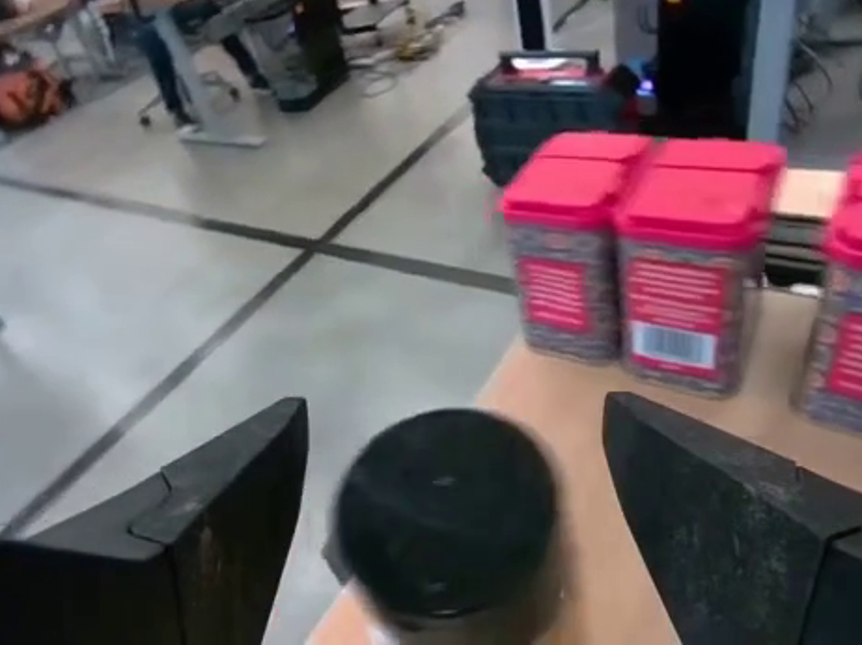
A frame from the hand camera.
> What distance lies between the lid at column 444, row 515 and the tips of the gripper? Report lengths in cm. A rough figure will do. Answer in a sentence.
It measures 2 cm.
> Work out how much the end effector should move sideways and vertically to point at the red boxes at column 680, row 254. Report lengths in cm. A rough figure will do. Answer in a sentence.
Translate 9 cm to the right and 0 cm up.
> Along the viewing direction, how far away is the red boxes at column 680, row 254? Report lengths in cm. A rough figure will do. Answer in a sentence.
It's 21 cm away.
